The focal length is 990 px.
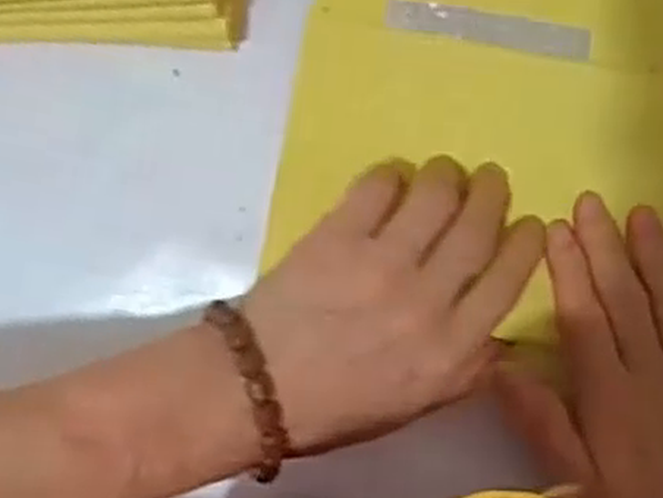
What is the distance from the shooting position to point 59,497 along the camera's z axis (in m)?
0.307

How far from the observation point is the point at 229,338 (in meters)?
0.331

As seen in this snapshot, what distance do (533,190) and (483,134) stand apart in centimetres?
3.1

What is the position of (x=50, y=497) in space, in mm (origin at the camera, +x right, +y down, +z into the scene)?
(-80, 72, 306)

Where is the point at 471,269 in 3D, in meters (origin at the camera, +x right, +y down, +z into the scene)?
(0.051, 0.007, 0.353)

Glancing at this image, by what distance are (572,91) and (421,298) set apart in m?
0.123

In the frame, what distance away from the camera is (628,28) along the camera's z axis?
1.309ft

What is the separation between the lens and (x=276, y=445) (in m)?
0.334

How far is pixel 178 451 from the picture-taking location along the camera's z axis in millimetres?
321

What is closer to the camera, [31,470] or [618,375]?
[31,470]

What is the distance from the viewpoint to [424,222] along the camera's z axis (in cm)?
35.0

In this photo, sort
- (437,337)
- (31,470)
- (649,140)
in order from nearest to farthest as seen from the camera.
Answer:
(31,470) < (437,337) < (649,140)

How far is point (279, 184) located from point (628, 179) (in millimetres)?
140

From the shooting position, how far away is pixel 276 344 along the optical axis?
1.088 feet

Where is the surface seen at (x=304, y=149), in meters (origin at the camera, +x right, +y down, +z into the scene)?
(-0.010, -0.040, 0.394)

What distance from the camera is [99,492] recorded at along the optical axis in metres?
0.312

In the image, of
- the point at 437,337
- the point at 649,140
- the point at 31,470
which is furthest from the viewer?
the point at 649,140

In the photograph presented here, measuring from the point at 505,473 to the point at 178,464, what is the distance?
14.8 centimetres

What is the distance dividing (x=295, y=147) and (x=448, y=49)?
0.075 m

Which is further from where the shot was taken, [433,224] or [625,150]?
[625,150]

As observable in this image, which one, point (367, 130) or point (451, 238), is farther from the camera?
point (367, 130)

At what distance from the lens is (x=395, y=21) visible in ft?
1.324

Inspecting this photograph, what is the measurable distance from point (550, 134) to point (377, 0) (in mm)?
90
